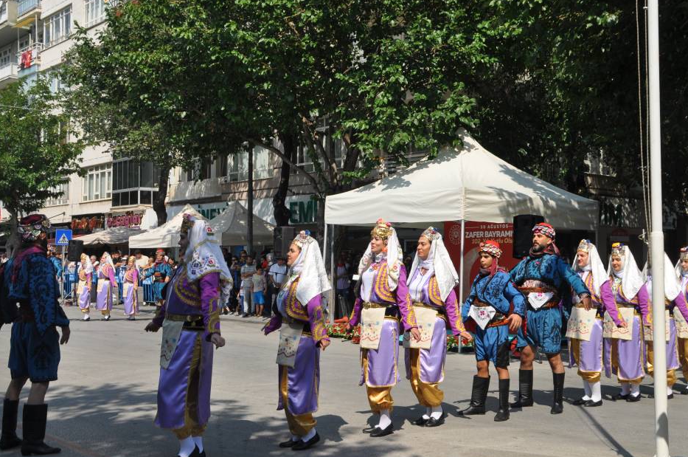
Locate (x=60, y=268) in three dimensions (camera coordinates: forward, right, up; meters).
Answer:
(29.97, -10.00, -1.40)

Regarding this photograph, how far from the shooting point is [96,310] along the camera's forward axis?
1142 inches

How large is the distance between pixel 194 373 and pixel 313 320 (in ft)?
3.71

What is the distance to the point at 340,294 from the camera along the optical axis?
2225 cm

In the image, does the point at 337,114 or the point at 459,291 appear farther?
the point at 337,114

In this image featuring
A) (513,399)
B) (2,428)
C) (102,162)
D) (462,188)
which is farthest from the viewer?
(102,162)

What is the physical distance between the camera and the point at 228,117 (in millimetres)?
20670

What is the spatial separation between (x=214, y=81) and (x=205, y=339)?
14.4 meters

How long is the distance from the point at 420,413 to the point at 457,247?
1008 centimetres

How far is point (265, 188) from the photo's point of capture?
3388cm

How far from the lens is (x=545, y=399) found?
1026 centimetres

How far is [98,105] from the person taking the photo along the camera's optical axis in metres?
31.1

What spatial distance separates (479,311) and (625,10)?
667 centimetres

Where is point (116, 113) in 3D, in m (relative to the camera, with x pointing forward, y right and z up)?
(29.00, -7.78, 3.94)

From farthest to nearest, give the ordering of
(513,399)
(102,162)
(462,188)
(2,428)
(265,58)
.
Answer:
(102,162) > (265,58) > (462,188) > (513,399) > (2,428)

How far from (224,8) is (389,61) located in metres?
4.07

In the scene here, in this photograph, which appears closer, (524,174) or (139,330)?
(524,174)

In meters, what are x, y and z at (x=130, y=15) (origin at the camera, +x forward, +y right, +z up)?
(22.96, -5.81, 5.79)

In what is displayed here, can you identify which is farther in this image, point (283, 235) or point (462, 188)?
point (283, 235)

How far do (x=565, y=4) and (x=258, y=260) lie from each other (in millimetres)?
15097

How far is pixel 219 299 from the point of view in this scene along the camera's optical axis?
266 inches

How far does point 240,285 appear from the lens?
89.1ft

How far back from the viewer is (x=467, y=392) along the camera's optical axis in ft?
35.3
